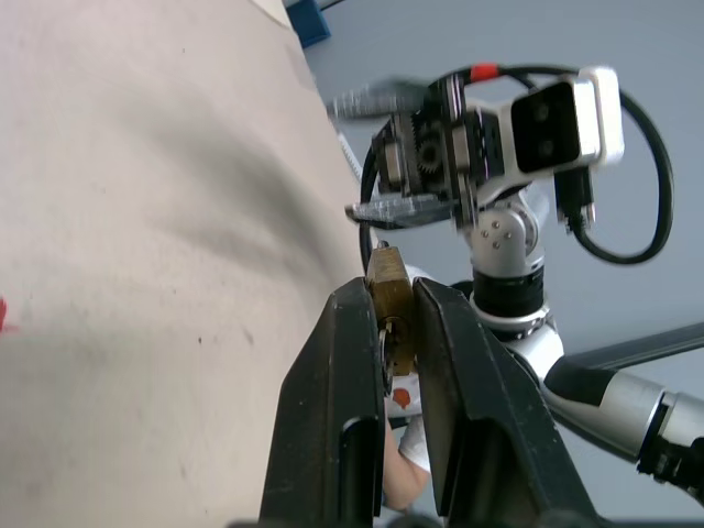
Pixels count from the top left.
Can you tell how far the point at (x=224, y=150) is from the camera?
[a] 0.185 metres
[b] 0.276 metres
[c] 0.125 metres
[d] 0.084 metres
[b] 0.276 metres
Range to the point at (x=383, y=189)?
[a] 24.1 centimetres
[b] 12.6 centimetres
[a] 24.1 centimetres
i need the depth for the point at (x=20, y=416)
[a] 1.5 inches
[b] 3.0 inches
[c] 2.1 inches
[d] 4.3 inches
[d] 4.3 inches
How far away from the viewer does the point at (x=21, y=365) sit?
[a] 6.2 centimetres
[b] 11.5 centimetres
[b] 11.5 centimetres
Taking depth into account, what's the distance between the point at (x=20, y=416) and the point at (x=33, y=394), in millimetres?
6 millimetres
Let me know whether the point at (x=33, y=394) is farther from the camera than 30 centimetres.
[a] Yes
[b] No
[b] No
